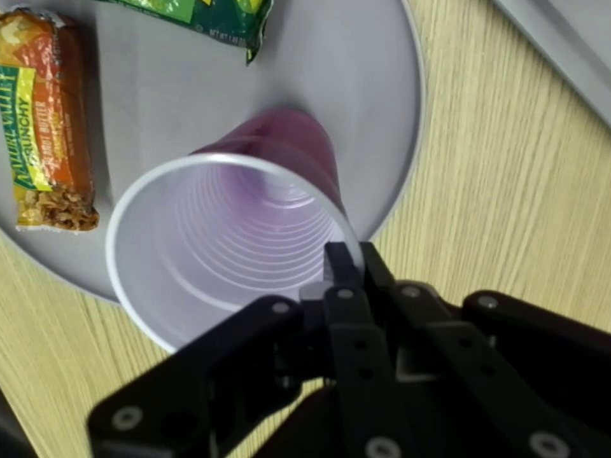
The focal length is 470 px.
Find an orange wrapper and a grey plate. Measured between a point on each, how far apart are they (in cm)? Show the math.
Orange wrapper: at (35, 48), depth: about 21.8 cm
Grey plate: at (176, 91), depth: about 25.7 cm
Difference across the image: about 5.9 cm
Depth difference = 25.7 - 21.8 = 3.9 cm
Straight-line distance = sqrt(difference across the image^2 + depth difference^2) = sqrt(5.9^2 + 3.9^2) = 7.1 cm
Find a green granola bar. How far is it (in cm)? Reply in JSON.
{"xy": [230, 20], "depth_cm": 21.4}
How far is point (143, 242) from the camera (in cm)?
16.6
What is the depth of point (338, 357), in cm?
9.6
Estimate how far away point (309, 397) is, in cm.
9.5
